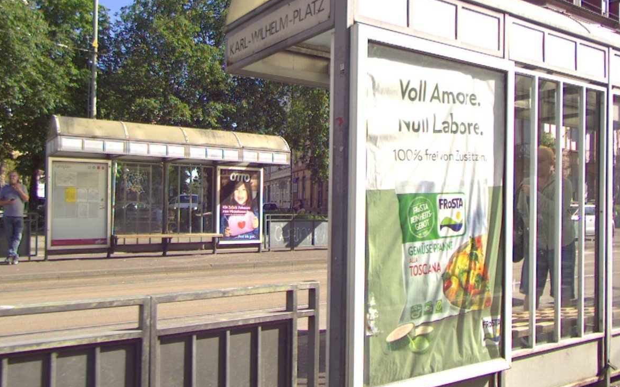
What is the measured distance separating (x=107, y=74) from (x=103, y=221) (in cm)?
1600

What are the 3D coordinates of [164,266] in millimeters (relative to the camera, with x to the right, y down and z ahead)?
(-2890, 1393, 10170)

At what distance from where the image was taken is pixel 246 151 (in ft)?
39.0

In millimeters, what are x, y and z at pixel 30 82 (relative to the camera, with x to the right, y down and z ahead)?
(-10226, -3924, 18329)

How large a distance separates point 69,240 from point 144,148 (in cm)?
254

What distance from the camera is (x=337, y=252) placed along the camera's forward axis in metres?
2.66

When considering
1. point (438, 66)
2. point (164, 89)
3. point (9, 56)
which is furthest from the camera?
point (164, 89)

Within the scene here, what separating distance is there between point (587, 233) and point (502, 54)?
1655mm

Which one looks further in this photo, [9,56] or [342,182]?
[9,56]

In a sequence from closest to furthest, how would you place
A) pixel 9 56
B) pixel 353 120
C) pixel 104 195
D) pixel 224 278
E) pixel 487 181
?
pixel 353 120, pixel 487 181, pixel 224 278, pixel 104 195, pixel 9 56

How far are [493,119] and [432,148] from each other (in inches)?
25.0

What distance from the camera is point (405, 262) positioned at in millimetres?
2897

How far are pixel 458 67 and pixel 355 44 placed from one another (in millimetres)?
856

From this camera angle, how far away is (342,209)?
2.65 m

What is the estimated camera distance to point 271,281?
372 inches

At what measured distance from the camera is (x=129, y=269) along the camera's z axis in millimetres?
9715

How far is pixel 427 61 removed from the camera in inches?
121

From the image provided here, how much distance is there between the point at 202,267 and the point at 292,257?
7.58ft

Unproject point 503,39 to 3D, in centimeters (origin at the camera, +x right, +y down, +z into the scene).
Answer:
(122, -94, 345)

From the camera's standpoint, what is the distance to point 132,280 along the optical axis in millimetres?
9010

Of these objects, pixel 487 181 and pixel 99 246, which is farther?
pixel 99 246

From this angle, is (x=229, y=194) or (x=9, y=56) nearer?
(x=229, y=194)

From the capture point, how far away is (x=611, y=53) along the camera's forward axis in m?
4.40
